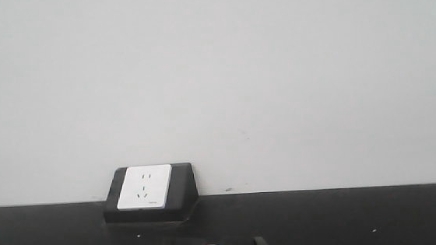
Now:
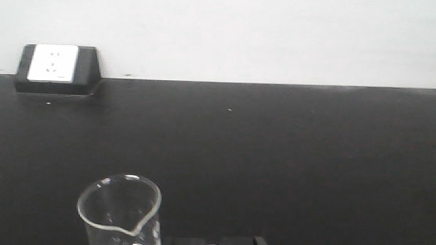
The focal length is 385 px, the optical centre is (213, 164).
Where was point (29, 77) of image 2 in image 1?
[118, 205]
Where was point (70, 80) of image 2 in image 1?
[162, 205]
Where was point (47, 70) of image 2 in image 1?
[138, 195]
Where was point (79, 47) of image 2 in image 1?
[172, 164]
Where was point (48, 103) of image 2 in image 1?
[139, 236]
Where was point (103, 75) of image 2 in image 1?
[200, 193]
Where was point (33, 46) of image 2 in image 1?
[124, 169]
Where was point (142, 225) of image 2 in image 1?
out of view
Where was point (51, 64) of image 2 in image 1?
[142, 189]
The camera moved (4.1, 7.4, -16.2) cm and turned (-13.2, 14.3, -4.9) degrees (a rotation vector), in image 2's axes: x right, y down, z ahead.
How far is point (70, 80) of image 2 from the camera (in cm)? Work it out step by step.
Same point in image 1: (162, 205)
Lens distortion: small
Without the rotation = (162, 205) rotated by (13.2, -14.3, 4.9) degrees = (58, 106)
Parallax in y = 106 - 80 = 26 px
Pixels from centre = 106 - 164 = -58 px
Depth = (focal length * move down - pixels from centre * move ahead) / parallax = (385 * 7.4 - (-58) * (-16.2)) / 26 = (2849 - 939.6) / 26 = 1909.4 / 26 = 73.4 cm
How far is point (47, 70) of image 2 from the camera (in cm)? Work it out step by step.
Same point in image 1: (138, 195)
Lens distortion: small
Without the rotation = (138, 195) rotated by (13.2, -14.3, 4.9) degrees = (30, 93)
Parallax in y = 93 - 70 = 23 px
Pixels from centre = 93 - 164 = -71 px
Depth = (focal length * move down - pixels from centre * move ahead) / parallax = (385 * 7.4 - (-71) * (-16.2)) / 23 = (2849 - 1150.2) / 23 = 1698.8 / 23 = 73.9 cm
